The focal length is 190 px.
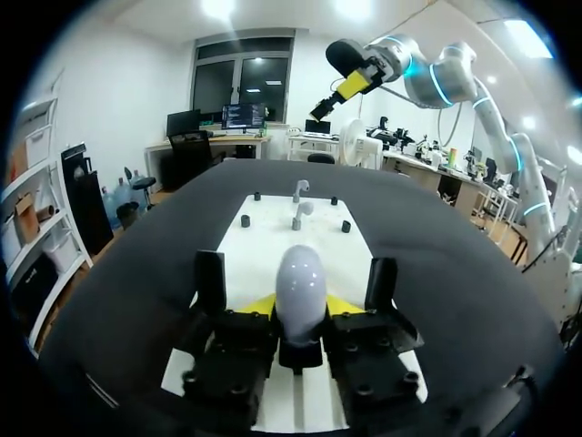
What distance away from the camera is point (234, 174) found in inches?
17.61

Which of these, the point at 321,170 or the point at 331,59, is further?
the point at 321,170

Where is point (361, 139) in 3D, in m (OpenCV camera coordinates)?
(0.380, -0.510, 1.058)

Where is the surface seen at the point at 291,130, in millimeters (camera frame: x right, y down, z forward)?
(-98, -1095, 2095)

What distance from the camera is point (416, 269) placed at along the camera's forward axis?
7.03 inches

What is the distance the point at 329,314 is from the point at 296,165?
532 mm

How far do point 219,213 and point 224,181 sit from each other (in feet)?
0.531

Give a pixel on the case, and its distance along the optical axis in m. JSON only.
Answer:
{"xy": [300, 271], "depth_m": 0.082}

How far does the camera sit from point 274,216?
0.250m

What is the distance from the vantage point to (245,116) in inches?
80.80

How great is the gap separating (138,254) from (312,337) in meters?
0.204

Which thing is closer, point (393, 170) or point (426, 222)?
point (426, 222)

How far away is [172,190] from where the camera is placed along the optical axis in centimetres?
218.3

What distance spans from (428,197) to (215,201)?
0.518 m

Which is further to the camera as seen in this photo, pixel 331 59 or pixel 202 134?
pixel 202 134

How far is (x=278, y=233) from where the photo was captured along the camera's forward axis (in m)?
0.212

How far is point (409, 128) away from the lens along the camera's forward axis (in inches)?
87.44

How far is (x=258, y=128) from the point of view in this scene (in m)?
2.147
